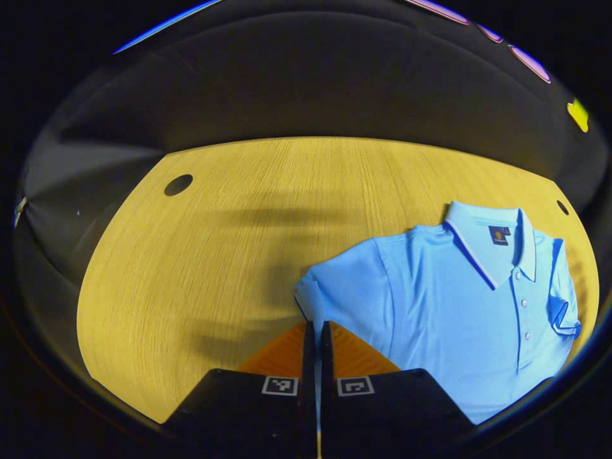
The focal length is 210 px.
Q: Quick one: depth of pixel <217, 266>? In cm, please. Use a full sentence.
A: The camera depth at pixel <217, 266> is 19.6cm.
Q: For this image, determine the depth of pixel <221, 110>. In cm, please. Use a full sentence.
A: Relative to the camera, pixel <221, 110> sits at a depth of 24.8cm.
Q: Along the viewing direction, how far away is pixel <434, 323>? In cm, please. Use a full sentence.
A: Relative to the camera, pixel <434, 323> sits at a depth of 13.4cm.
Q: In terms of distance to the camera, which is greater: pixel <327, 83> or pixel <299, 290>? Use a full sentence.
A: Comparing pixel <299, 290> and pixel <327, 83>, the more distant object is pixel <327, 83>.
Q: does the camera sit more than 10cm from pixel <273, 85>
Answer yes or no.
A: Yes.
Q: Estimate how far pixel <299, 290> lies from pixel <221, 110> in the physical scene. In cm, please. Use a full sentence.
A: The distance separating pixel <221, 110> and pixel <299, 290> is roughly 31.1cm.
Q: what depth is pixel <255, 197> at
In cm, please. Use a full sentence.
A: From the lens, pixel <255, 197> is about 24.3cm away.
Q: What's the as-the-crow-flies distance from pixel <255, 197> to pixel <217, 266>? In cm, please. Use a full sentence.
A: The actual distance between pixel <255, 197> and pixel <217, 266> is close to 10.5cm.
